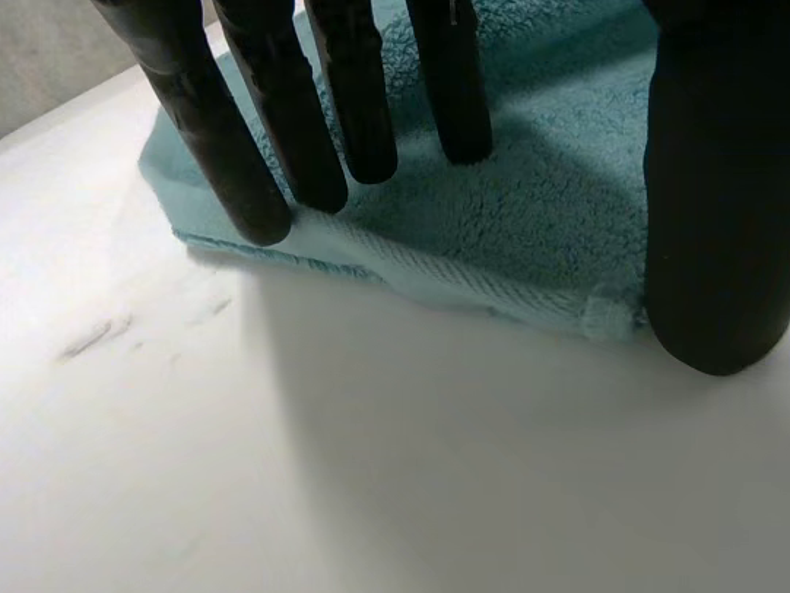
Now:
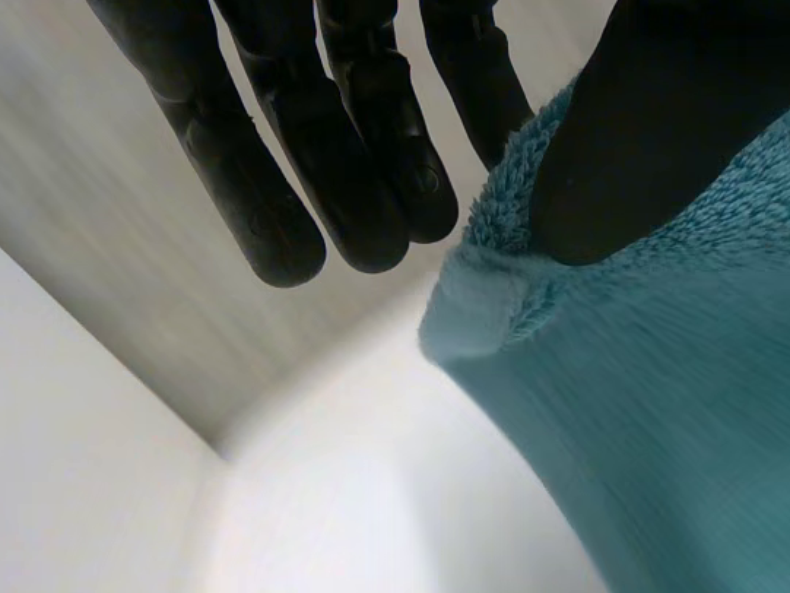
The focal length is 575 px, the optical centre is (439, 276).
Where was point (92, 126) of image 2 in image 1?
out of view
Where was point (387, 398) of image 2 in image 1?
[123, 92]
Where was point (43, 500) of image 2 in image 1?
out of view
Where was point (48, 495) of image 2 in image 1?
out of view
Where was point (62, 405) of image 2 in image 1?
out of view
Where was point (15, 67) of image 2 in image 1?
out of view
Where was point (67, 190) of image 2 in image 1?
out of view
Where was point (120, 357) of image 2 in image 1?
out of view
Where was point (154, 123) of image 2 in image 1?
out of view
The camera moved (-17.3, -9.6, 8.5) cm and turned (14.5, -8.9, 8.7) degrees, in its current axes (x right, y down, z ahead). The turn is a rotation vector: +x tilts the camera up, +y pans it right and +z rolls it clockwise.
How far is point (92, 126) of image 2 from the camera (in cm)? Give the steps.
Same point in image 1: out of view, so can't triangulate
Depth ~ 52.2 cm
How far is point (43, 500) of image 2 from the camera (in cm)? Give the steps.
Same point in image 1: out of view, so can't triangulate
Depth ~ 37.5 cm
